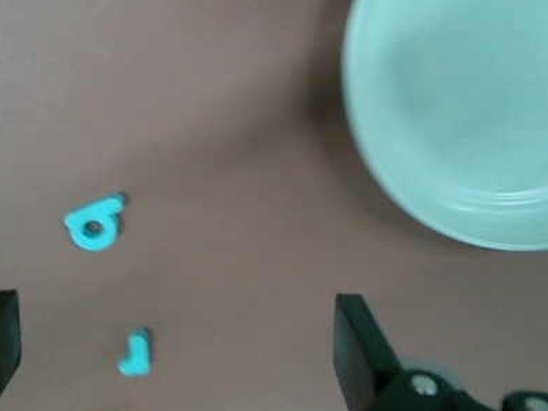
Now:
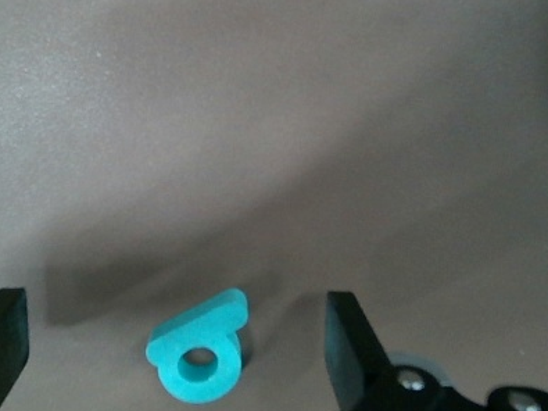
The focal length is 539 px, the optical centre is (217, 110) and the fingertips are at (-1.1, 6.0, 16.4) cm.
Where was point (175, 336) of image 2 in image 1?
[81, 214]
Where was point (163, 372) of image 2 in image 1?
[72, 232]
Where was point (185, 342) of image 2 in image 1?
[86, 217]
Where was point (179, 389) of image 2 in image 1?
[81, 241]
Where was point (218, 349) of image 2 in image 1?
[104, 222]
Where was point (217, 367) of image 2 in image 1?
[103, 231]
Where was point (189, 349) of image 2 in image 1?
[88, 221]
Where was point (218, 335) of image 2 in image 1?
[104, 215]
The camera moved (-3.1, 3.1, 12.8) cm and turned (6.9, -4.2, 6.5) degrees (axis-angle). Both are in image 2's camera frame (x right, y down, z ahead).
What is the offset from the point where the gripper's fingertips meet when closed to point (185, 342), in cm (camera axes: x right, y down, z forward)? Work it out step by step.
Same point in image 1: (86, 217)
Lens distortion: small
Without the rotation = (86, 217) rotated by (-6.9, 4.2, -6.5) degrees = (140, 297)
Parallax in x = 140 - 185 = -45 px
Pixels from centre = 140 - 217 = -77 px
Depth = (focal length * move right - pixels from centre * move ahead) / parallax = (539 * (-3.1) - (-77) * 12.8) / (-45) = (-1670.9 - (-985.6)) / (-45) = -685.3 / (-45) = 15.2 cm
Right of the camera = (x - centre x) * depth / focal length = (185 - 217) * 15.2 / 539 = -0.9 cm
Down from the camera = (y - centre y) * depth / focal length = (342 - 110) * 15.2 / 539 = 6.5 cm
Offset = (right, down, depth) - fingertips = (-0.9, 6.5, 15.2) - (-1.1, 6.0, 16.4) = (0.2, 0.5, -1.2) cm
Between the fingers? yes
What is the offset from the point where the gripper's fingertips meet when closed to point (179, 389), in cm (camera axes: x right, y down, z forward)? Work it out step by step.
Same point in image 1: (81, 241)
Lens distortion: small
Without the rotation = (81, 241) rotated by (-6.9, 4.2, -6.5) degrees = (138, 322)
Parallax in y = 322 - 389 = -67 px
Pixels from centre = 322 - 110 = 212 px
Depth = (focal length * move down - pixels from centre * move ahead) / parallax = (539 * 3.1 - 212 * 12.8) / (-67) = (1670.9 - 2713.6) / (-67) = -1042.7 / (-67) = 15.6 cm
Right of the camera = (x - centre x) * depth / focal length = (179 - 217) * 15.6 / 539 = -1.1 cm
Down from the camera = (y - centre y) * depth / focal length = (389 - 110) * 15.6 / 539 = 8.1 cm
Offset = (right, down, depth) - fingertips = (-1.1, 8.1, 15.6) - (-1.1, 6.0, 16.4) = (0.0, 2.1, -0.8) cm
Between the fingers? no
